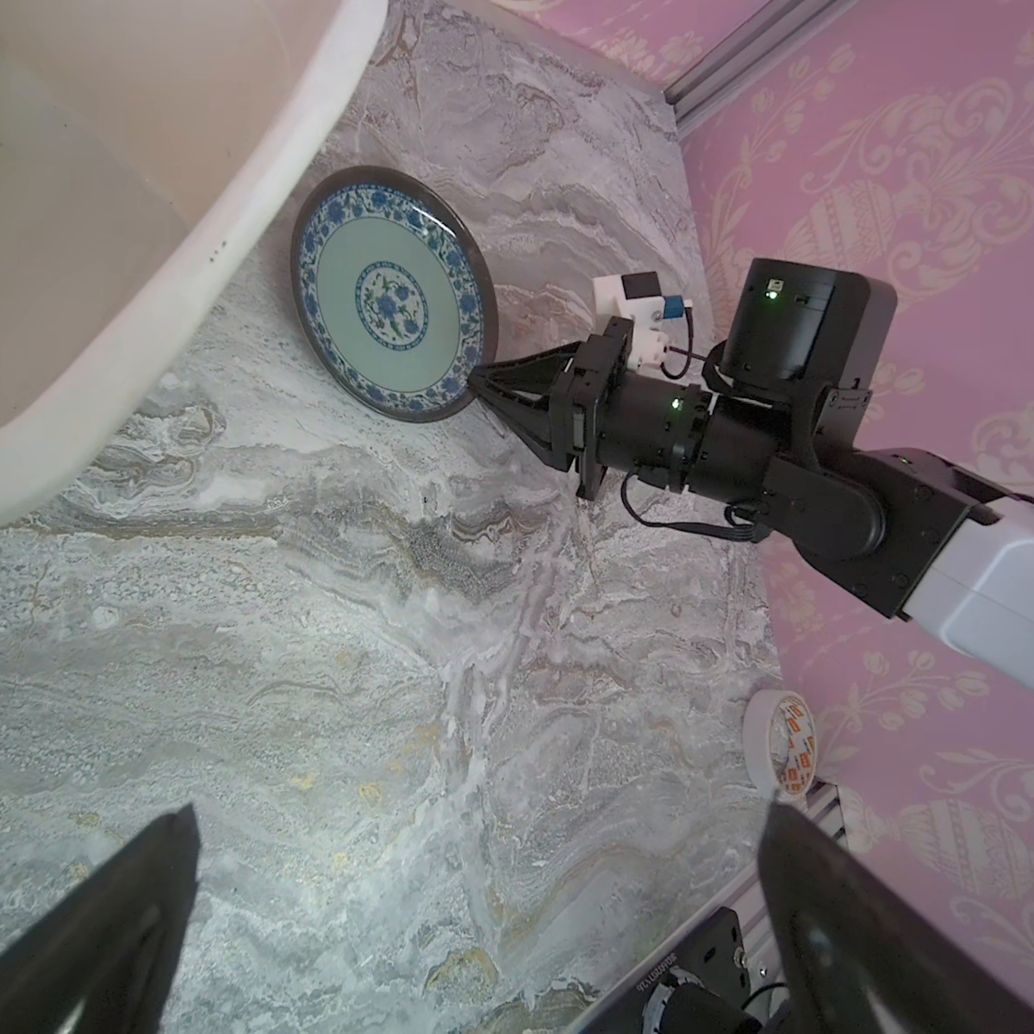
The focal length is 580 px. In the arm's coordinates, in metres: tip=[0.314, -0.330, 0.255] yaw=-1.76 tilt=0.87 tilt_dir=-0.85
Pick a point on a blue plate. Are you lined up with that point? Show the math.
Blue plate: pixel (391, 295)
Where the gripper would land if lowered straight down: (184, 697)
Offset right in the image: about 0.104 m
Offset up in the image: about 0.231 m
Image right, in the arm's axes = (cos(yaw), sin(yaw)) = (cos(-1.76), sin(-1.76)) = (-0.188, -0.982)
Image up, in the arm's axes = (-sin(yaw), cos(yaw)) = (0.982, -0.188)
Move = offset right * image right + offset up * image up = 0.104 * (-0.188, -0.982) + 0.231 * (0.982, -0.188) = (0.207, -0.146) m
Target = tip + move = (0.314, -0.330) + (0.207, -0.146) = (0.521, -0.476) m
Distance to move = sqrt(0.207^2 + (-0.146)^2) = 0.253 m
Lined up (within 0.02 m)? 0.253 >= 0.02, so no
